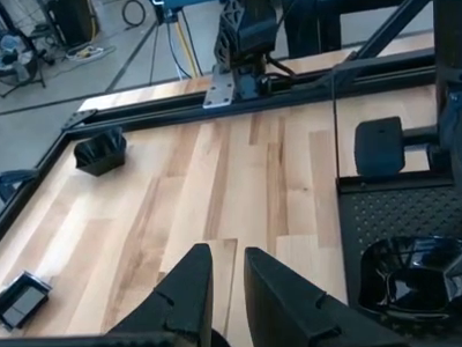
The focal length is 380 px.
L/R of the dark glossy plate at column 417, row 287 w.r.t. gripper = right
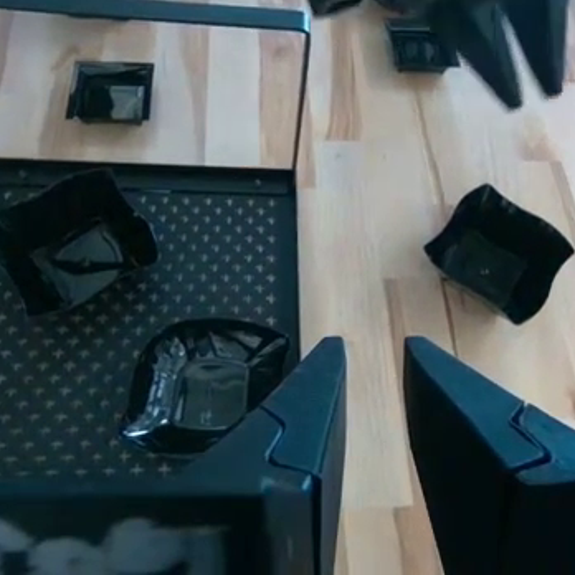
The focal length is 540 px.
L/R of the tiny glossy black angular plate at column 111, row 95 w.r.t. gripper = left
